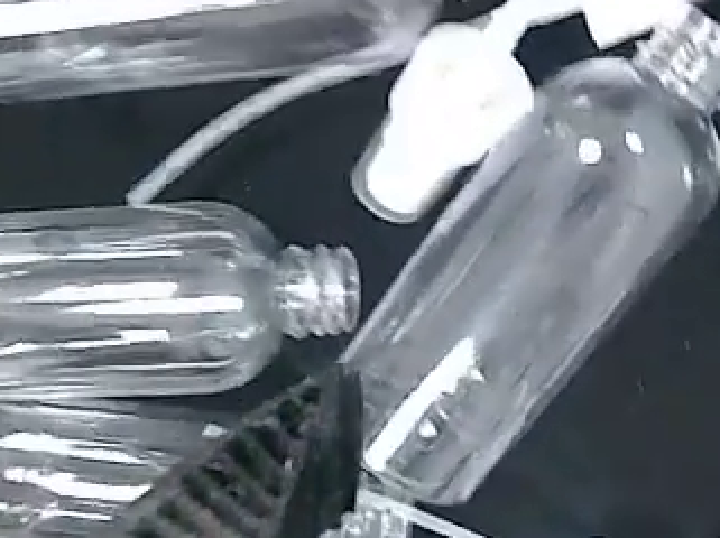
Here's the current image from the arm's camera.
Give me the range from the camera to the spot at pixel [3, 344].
Maybe 23.9 centimeters.

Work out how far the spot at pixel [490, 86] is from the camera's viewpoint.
Close to 20.6 centimeters.

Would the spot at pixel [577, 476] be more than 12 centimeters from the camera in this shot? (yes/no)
yes

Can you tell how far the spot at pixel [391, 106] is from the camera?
The camera is 22.3 centimeters from the spot at pixel [391, 106].

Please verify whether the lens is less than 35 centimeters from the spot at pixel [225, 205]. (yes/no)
yes

